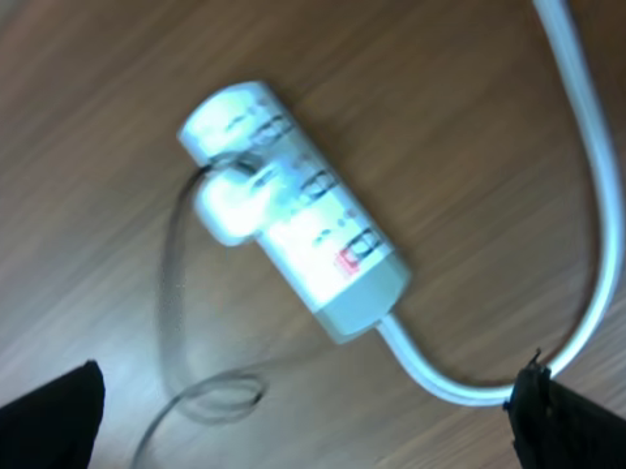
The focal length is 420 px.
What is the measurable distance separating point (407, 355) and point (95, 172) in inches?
11.95

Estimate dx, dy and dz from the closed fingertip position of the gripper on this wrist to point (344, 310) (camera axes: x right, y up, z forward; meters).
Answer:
(0.024, -0.020, 0.208)

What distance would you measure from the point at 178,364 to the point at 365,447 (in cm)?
16.6

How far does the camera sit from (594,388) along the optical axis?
0.962ft

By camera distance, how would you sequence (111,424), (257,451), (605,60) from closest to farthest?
1. (605,60)
2. (257,451)
3. (111,424)

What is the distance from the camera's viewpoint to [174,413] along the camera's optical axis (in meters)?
0.355

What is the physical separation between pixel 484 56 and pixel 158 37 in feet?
0.870

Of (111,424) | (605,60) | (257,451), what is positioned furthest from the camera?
(111,424)

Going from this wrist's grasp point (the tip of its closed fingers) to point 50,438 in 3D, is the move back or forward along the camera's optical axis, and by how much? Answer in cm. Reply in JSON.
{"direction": "back", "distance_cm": 1.9}

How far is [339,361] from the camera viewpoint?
328 mm

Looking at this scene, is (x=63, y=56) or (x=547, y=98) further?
(x=63, y=56)

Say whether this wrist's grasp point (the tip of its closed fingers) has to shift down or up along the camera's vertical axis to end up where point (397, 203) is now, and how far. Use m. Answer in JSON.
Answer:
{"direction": "up", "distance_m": 0.058}

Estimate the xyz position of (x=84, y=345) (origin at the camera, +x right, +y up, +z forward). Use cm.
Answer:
(-20.4, -9.9, 37.2)

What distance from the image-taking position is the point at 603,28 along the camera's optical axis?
29.2 cm

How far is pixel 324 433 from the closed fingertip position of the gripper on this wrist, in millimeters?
265

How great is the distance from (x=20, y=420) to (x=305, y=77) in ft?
1.019

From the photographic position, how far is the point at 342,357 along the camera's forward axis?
1.074 ft

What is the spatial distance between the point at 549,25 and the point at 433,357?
0.251 m

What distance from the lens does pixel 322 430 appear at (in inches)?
13.01

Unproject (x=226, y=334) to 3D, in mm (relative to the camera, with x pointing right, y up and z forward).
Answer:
(-71, -82, 346)

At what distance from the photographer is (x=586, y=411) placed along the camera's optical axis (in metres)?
0.073

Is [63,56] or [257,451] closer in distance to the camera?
[257,451]

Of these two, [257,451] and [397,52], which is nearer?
[397,52]

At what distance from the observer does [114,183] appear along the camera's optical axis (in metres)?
0.366

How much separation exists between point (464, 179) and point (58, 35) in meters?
0.376

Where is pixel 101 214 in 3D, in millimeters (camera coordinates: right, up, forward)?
(-187, 18, 369)

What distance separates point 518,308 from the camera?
0.302 m
